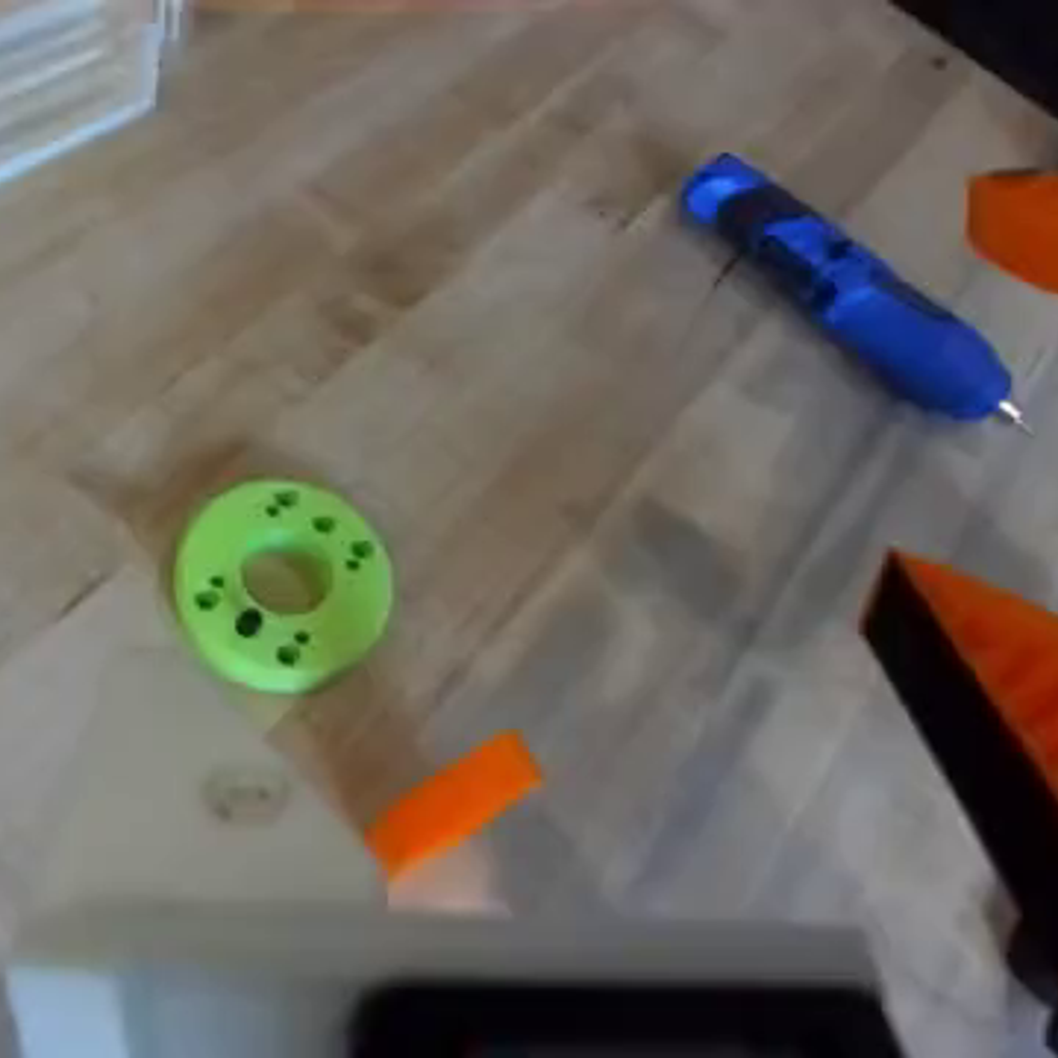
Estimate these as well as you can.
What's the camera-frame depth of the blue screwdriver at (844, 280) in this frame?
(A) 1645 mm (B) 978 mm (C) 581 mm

(C)

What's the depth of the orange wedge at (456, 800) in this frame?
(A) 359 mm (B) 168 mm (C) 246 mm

(A)

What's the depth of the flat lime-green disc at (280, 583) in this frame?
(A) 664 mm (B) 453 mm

(B)

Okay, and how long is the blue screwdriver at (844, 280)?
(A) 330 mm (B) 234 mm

(B)

